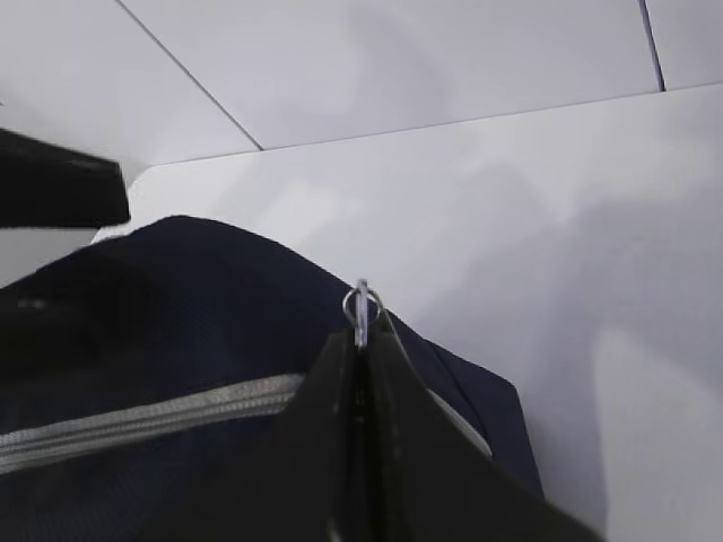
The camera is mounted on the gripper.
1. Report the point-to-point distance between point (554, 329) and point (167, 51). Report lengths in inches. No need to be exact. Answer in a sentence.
The distance separating point (554, 329) and point (167, 51) is roughly 17 inches.
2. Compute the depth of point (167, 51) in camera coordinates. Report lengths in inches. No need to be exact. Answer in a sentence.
Seen from the camera, point (167, 51) lies at a depth of 20 inches.
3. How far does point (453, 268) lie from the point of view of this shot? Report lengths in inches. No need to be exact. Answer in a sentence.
Along the camera's viewing axis, point (453, 268) is 15 inches out.
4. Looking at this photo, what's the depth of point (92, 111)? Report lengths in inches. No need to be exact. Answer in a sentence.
The camera sees point (92, 111) at a depth of 27 inches.
